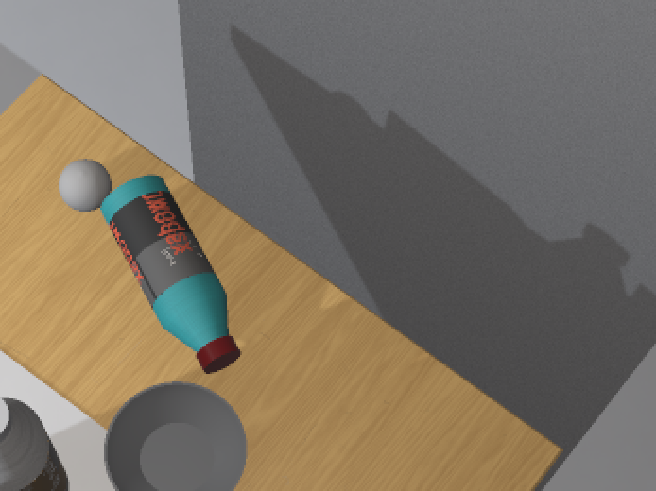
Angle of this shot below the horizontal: 66 deg
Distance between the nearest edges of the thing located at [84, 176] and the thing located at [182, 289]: 0.3 inches
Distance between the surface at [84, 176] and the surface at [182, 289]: 4.8 inches
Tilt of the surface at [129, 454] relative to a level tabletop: 43 deg
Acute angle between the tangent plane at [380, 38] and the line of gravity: 0 deg
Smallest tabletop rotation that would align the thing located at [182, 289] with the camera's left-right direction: 61 deg
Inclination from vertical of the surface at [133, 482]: 46 deg
